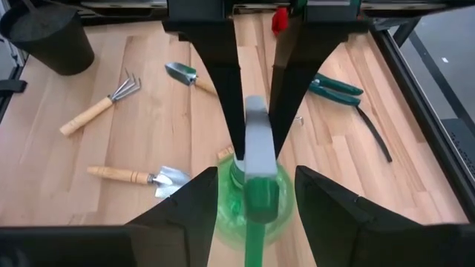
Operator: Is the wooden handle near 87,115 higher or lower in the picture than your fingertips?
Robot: higher
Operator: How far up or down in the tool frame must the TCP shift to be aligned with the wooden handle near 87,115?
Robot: down 56 millimeters
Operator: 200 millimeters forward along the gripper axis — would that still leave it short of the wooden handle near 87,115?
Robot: yes
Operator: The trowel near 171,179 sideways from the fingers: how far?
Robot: left 105 millimeters
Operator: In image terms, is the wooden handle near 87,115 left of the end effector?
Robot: yes
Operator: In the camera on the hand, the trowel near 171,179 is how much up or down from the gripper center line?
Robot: down 130 millimeters
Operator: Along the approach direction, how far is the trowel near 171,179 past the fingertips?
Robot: 213 millimeters
